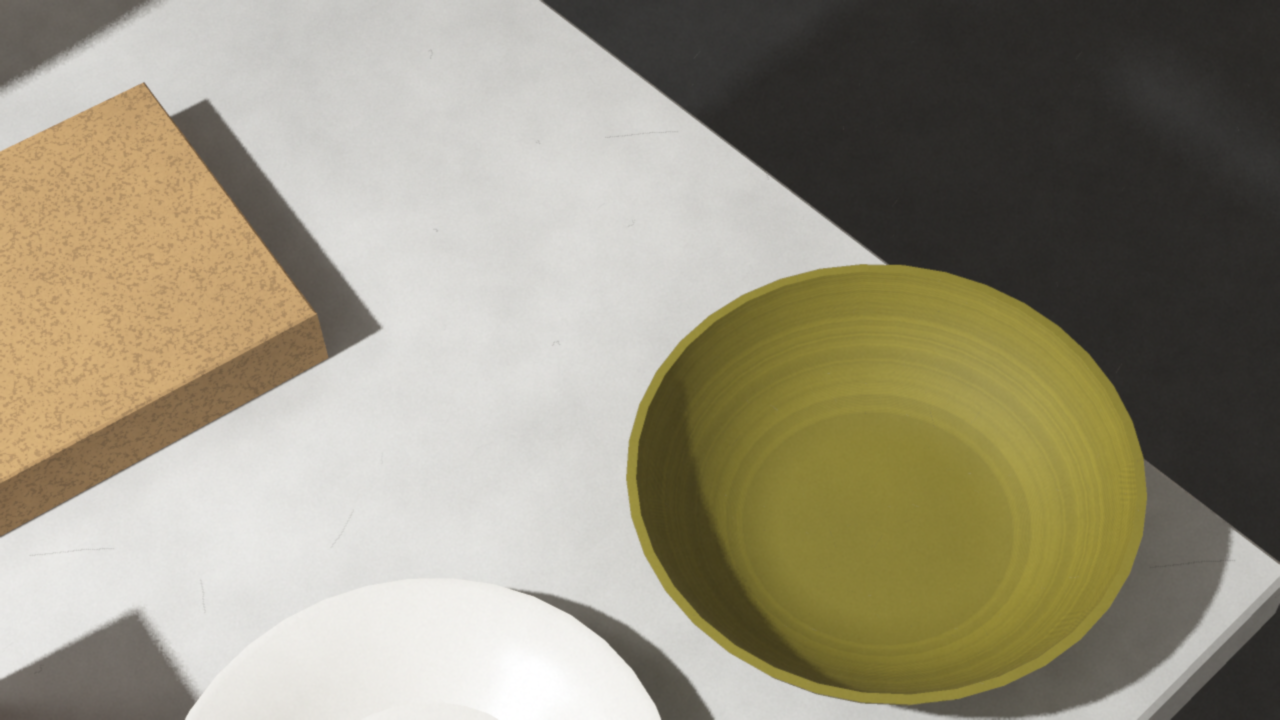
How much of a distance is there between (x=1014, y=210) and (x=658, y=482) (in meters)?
1.185

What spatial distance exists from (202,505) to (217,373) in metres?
0.042

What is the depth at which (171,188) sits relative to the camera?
0.704 meters

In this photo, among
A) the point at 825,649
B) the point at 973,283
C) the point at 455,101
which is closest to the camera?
the point at 825,649

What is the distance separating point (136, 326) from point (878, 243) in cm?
114.0

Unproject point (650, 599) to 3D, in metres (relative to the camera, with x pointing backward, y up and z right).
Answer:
(-0.638, -0.073, 0.003)

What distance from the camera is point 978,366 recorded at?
0.664m

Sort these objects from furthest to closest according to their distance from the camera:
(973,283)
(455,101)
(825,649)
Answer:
(455,101) > (973,283) > (825,649)

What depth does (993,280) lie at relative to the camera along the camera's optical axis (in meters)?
1.722

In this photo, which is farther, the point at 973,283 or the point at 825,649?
the point at 973,283

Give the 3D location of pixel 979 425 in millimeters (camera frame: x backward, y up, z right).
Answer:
(-662, -21, 108)

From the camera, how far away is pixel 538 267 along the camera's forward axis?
71.3 cm

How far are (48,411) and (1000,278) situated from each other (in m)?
1.178

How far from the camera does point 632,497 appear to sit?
2.021 feet

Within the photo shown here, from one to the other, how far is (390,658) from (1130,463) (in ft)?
0.746

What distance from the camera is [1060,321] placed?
1.696 meters

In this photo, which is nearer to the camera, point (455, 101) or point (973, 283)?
point (973, 283)

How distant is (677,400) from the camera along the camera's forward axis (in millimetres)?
647

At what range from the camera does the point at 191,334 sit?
0.668m

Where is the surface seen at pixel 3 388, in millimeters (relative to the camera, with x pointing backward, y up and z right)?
(-658, -9, -201)

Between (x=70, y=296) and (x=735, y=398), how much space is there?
21.9 centimetres

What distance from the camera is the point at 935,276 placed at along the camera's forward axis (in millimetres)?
660
